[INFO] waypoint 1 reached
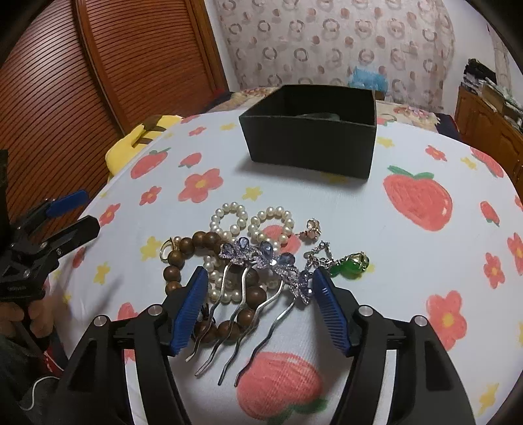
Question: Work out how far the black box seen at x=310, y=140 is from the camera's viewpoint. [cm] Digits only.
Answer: 16.5

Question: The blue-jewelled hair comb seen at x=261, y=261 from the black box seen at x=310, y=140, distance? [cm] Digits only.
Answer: 11.5

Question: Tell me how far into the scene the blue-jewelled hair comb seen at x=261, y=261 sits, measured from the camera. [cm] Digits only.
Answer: 11.7

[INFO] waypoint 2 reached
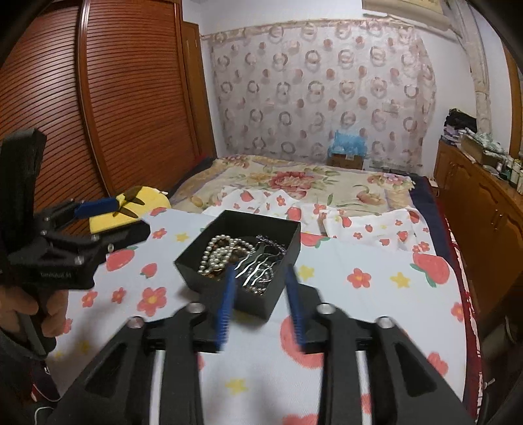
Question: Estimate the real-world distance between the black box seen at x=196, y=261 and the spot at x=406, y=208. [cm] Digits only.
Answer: 90.6

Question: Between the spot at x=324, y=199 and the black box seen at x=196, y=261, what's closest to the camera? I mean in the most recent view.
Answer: black box seen at x=196, y=261

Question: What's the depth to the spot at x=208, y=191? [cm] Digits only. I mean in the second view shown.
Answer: 105.7

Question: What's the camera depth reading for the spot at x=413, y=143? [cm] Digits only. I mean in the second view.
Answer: 140.7

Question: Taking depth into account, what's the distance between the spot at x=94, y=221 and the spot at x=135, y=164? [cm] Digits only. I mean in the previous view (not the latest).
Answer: 25.1

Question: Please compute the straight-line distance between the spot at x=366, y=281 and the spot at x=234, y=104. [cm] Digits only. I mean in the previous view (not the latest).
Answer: 120.6

